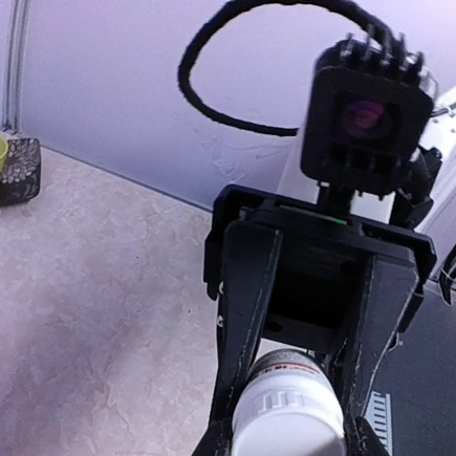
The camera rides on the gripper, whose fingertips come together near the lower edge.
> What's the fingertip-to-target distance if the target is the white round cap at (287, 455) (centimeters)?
Approximately 1.6cm
